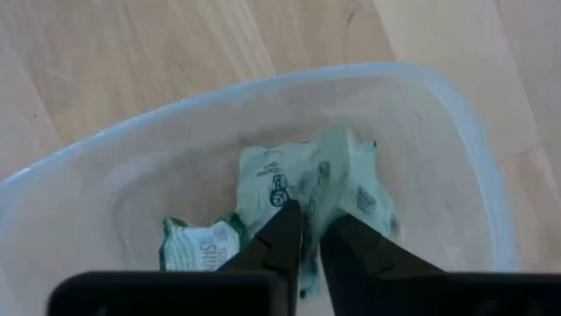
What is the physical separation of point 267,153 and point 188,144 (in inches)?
1.31

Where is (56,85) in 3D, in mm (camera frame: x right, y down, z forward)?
(-91, -30, 117)

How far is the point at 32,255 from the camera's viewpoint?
0.398ft

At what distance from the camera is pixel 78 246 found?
122 mm

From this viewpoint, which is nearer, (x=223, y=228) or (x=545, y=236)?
(x=223, y=228)

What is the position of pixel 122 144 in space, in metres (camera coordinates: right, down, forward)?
(-0.065, -0.006, 0.120)

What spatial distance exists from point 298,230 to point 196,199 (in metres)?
0.06

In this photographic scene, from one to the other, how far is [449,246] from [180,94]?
0.430ft

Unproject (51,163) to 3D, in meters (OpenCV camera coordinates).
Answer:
(-0.095, 0.002, 0.119)

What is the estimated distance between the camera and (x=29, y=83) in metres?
0.12

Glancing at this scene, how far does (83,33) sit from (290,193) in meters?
0.10

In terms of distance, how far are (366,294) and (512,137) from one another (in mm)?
108

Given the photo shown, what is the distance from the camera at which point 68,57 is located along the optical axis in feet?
0.38

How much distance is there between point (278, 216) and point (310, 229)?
0.01 meters

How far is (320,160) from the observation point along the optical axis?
10.8 centimetres

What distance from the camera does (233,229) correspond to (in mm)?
107

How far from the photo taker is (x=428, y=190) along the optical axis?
0.407ft

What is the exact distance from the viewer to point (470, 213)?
0.12 meters

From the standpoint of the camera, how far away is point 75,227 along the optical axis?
121mm
